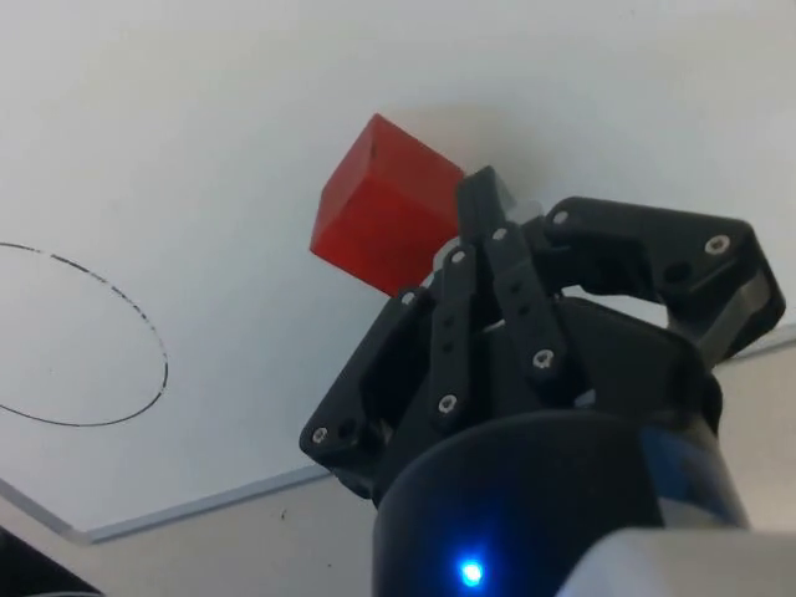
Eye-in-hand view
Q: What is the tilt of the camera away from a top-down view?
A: about 43 degrees
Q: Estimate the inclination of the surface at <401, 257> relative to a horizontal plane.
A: about 5 degrees
